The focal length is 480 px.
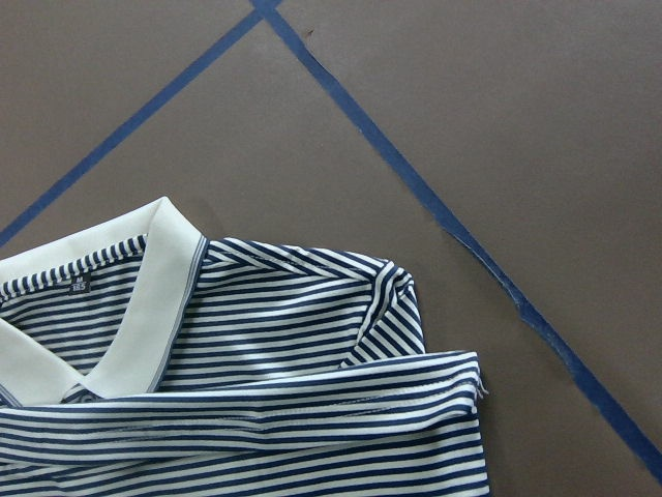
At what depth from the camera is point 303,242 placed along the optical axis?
0.292 m

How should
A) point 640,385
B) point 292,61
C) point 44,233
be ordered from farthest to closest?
point 44,233
point 292,61
point 640,385

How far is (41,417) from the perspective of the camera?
29.2 cm

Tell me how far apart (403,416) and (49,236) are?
268mm

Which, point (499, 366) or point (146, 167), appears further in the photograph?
point (146, 167)

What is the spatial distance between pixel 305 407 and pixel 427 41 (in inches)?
9.01

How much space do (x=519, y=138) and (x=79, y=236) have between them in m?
0.286

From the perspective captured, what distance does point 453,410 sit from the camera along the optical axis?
24.5 centimetres

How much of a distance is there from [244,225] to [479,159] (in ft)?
0.483

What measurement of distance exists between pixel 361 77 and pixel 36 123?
0.795 feet

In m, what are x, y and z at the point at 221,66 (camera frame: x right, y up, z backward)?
(-0.075, 0.122, -0.324)

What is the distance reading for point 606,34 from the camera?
0.274m

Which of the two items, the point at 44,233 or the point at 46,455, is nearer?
the point at 46,455

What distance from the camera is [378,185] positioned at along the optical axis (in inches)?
11.30

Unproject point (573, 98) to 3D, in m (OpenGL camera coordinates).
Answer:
(0.137, 0.084, -0.271)

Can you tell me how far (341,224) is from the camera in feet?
0.945

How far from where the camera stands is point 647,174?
25.6cm

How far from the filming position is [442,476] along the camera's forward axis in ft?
0.810

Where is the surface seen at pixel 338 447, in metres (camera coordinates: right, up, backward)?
(0.003, -0.108, -0.258)

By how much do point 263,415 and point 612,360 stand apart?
0.611 ft

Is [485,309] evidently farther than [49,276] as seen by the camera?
No

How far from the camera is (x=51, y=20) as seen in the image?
1.197 feet

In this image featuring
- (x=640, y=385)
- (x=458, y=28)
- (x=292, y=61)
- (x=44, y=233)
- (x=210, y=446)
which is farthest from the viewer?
(x=44, y=233)
